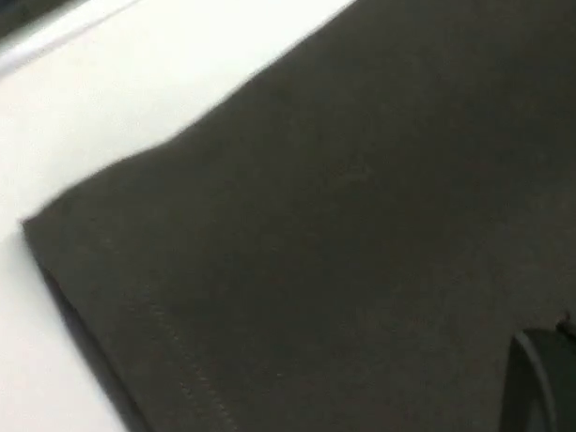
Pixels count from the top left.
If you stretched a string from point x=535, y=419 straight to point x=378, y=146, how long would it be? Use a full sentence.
The actual distance between point x=535, y=419 and point x=378, y=146 is close to 19.5 centimeters.
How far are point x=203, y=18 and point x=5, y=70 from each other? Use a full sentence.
From point x=203, y=18 to point x=5, y=70 it is 7.2 centimeters.
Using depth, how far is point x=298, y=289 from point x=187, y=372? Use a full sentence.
Measured in 3D, the distance from point x=298, y=289 to point x=187, y=372 is 4.5 centimeters.
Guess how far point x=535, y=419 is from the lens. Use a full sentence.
Relative to the camera, point x=535, y=419 sits at a depth of 10.4 centimeters.
